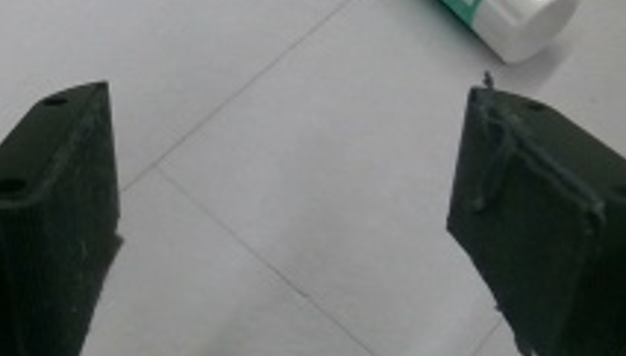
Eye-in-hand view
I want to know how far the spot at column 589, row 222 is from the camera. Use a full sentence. The camera sees the spot at column 589, row 222 at a depth of 3.2 inches.
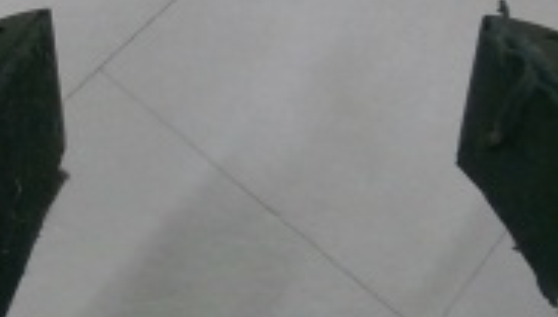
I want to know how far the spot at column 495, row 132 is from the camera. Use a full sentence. The camera sees the spot at column 495, row 132 at a depth of 3.8 inches.
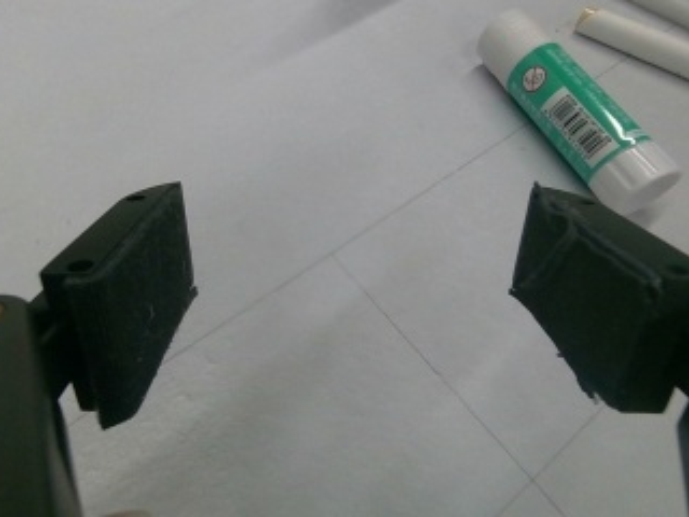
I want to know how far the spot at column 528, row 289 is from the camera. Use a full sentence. The camera sees the spot at column 528, row 289 at a depth of 4.0 inches.
